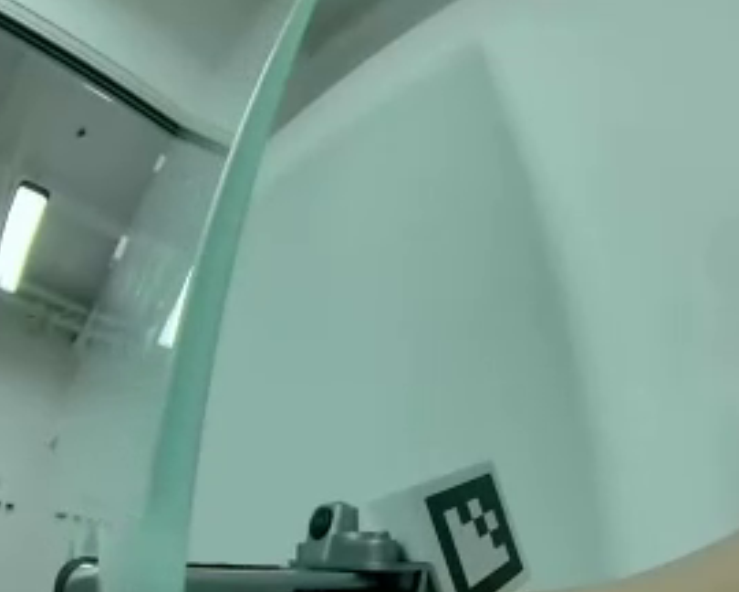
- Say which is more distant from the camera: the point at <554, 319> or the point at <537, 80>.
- the point at <537, 80>
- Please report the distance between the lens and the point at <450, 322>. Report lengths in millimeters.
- 600 mm
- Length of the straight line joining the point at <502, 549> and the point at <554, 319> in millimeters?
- 393 mm
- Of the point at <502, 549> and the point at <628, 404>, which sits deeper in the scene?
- the point at <628, 404>
